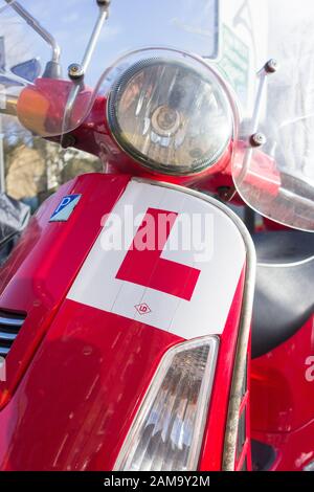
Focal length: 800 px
the round headlight at pixel (171, 114) camera distance (metres) = 1.027
the chrome headlight rim depth (metres) = 1.029
lens-to-pixel (223, 151) distance (metres) = 1.054
Distance (the chrome trim strip at pixel (243, 320), the round headlight at pixel (171, 114)) (metres) = 0.279
the chrome trim strip at pixel (243, 320) depth estimate (metres) = 0.979
pixel (174, 43) z-depth (metres) = 1.043
pixel (81, 312) distance from viewpoint (metres) = 0.953
